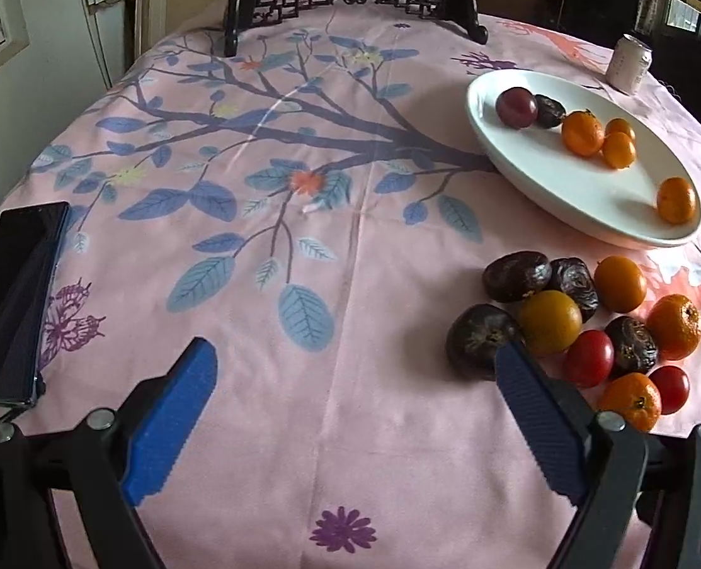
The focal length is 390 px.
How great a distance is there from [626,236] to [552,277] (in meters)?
0.070

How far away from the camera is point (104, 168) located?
0.269 meters

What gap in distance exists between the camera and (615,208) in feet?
0.885

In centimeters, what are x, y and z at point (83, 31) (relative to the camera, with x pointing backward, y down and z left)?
(-87.3, -82.3, 93.2)

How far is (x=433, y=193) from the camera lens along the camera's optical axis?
0.270 meters

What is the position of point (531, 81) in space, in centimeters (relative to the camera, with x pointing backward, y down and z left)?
(-34.5, -21.5, -19.8)

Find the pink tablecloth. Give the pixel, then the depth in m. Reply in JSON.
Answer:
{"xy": [355, 465], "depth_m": 0.163}

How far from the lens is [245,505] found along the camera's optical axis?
14.7 cm

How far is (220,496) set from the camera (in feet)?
0.484

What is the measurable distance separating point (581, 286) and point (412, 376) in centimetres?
11.8

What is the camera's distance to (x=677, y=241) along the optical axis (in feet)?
0.688

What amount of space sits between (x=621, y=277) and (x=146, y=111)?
0.432 metres

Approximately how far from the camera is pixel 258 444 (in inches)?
6.50

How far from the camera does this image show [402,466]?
164 mm

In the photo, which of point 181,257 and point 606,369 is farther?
point 181,257

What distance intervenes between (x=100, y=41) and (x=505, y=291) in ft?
4.967

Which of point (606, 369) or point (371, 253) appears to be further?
point (371, 253)

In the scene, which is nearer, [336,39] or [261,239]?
[261,239]
